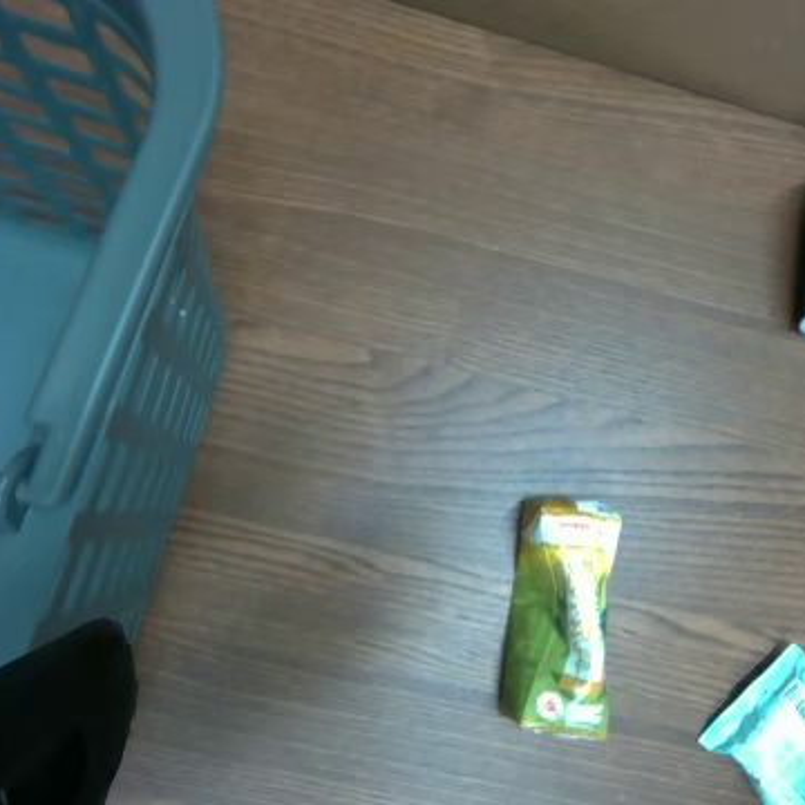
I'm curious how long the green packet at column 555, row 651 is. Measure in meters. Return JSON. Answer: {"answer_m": 0.130}
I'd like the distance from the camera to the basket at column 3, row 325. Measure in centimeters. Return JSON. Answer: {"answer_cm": 42.8}
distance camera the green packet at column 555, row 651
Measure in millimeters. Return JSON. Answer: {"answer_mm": 420}
